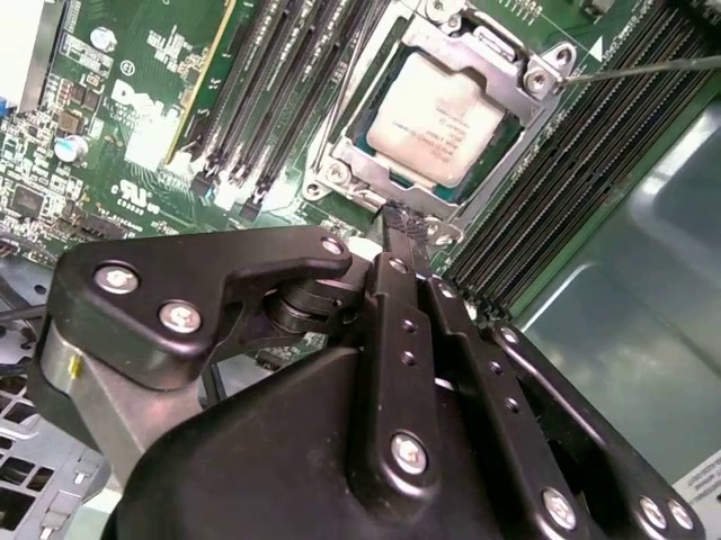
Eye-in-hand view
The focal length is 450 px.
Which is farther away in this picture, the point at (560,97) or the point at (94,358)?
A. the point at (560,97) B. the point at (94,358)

A

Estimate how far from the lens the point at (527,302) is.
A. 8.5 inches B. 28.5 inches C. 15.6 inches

A

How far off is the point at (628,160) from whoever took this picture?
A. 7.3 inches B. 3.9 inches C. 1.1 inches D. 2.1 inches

A

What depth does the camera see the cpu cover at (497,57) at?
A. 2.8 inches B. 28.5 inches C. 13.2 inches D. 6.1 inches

D

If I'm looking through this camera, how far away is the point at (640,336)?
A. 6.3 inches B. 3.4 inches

A

